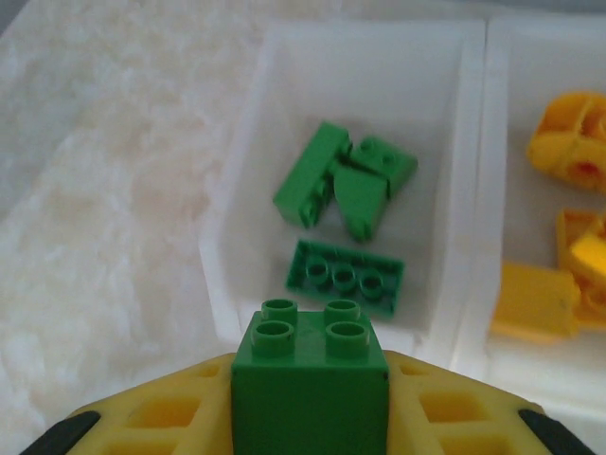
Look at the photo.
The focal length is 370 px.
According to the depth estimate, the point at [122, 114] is 328 millimetres from the camera.
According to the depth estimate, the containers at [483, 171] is 162 millimetres from the camera.
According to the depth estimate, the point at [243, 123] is 205 millimetres from the camera.
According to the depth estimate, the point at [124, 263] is 273 millimetres from the camera.
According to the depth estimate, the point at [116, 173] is 305 millimetres from the camera.
